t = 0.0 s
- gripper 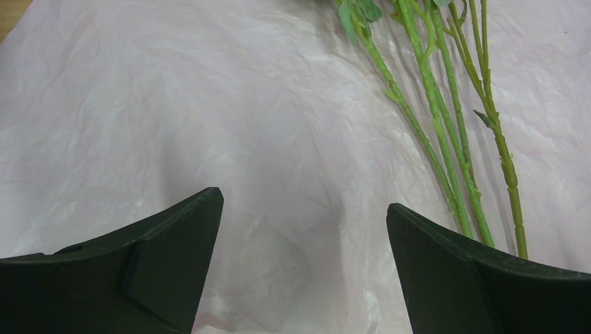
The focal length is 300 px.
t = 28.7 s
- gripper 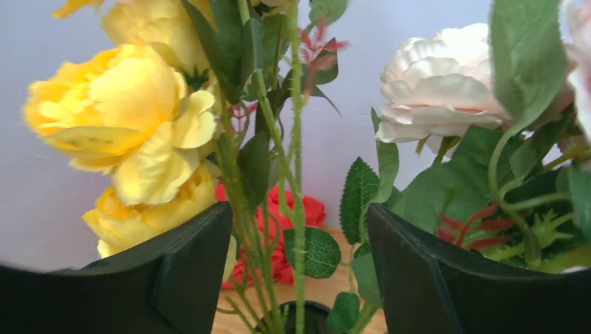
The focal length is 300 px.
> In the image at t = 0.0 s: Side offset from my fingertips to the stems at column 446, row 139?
107 millimetres to the right.
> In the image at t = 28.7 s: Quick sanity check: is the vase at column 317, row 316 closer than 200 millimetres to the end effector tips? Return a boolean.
True
